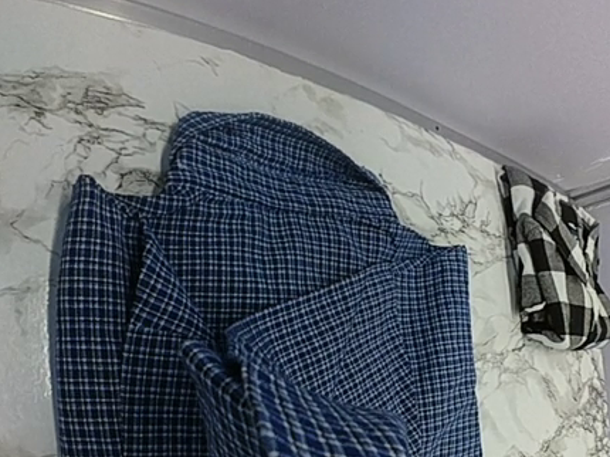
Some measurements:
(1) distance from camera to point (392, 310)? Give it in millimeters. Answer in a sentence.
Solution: The camera is 339 mm from point (392, 310).
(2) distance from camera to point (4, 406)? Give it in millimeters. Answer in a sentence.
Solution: The camera is 188 mm from point (4, 406).
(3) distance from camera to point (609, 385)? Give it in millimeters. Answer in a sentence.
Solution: The camera is 631 mm from point (609, 385).
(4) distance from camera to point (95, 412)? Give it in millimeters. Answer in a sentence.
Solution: The camera is 196 mm from point (95, 412).
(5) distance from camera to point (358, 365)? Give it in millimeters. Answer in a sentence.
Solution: The camera is 303 mm from point (358, 365).
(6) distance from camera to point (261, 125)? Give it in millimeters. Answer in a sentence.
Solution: The camera is 318 mm from point (261, 125).
